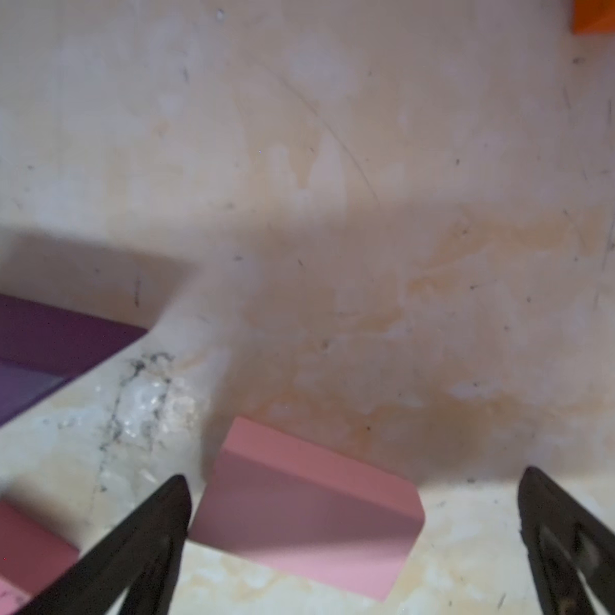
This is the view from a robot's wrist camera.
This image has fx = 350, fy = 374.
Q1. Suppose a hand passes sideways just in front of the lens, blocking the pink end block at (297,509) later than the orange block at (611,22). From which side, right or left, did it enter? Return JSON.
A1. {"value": "right"}

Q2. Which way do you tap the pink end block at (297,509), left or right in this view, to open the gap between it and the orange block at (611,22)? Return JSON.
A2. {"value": "left"}

